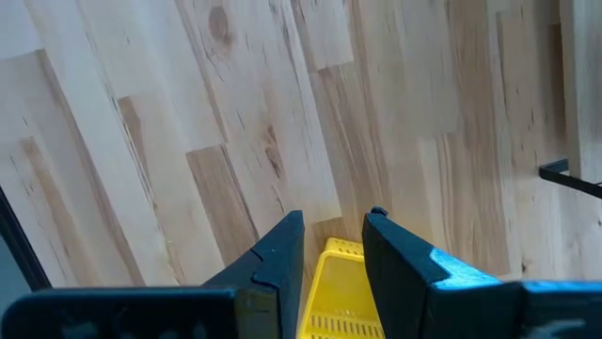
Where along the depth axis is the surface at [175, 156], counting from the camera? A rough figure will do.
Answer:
11 in.
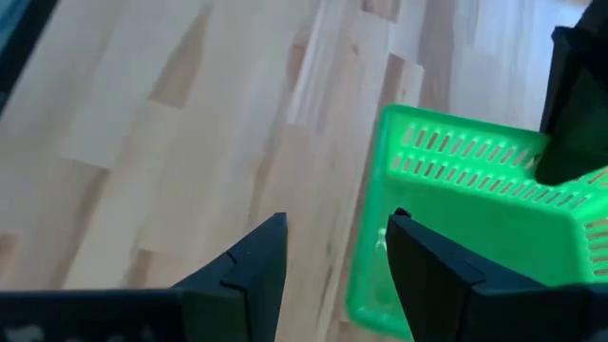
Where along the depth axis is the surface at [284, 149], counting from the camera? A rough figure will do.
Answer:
12 in.
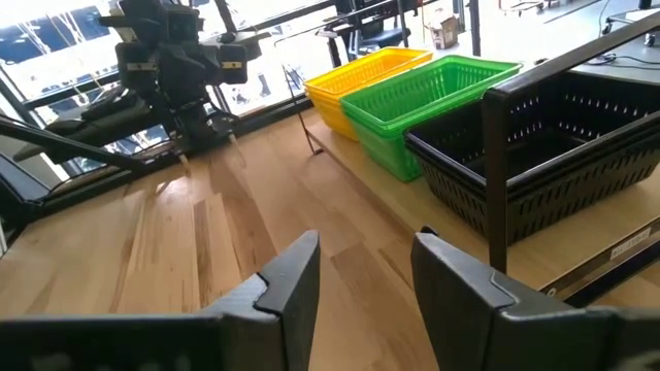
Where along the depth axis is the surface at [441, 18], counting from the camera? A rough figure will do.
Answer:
165 in.
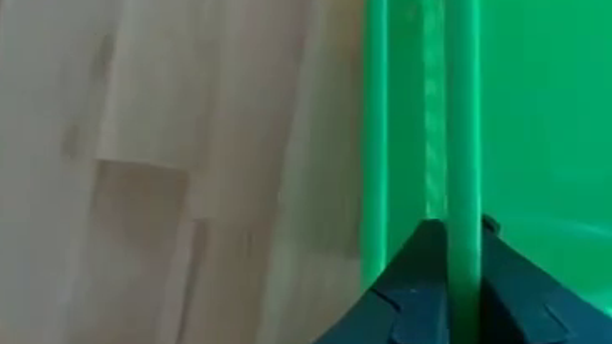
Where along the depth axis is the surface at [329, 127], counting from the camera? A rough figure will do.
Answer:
10 in.
